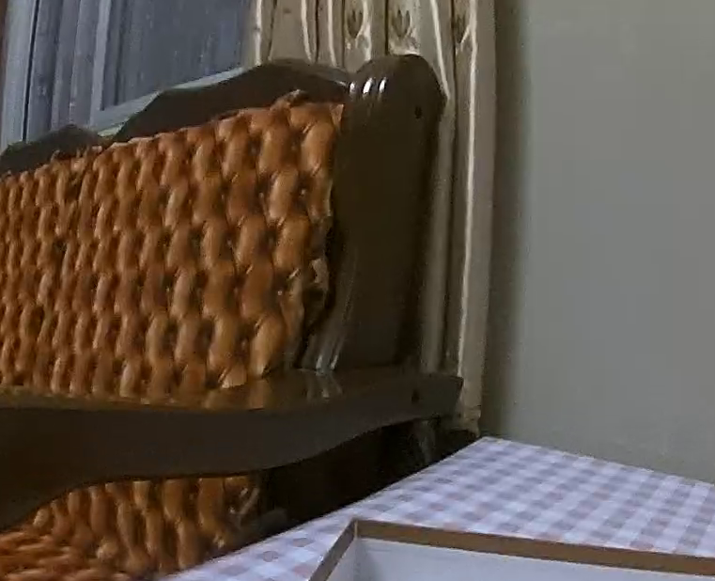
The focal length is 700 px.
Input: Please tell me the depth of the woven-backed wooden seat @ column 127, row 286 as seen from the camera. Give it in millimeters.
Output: Approximately 802 millimeters.
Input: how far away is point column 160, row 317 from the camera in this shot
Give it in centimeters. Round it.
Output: Approximately 75 centimeters.
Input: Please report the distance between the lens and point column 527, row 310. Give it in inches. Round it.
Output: Approximately 29 inches.
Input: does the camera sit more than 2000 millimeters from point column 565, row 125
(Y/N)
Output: N.
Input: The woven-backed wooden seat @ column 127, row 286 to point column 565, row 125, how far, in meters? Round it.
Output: Approximately 0.52 meters.
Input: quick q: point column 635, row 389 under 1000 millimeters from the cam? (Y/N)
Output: Y.
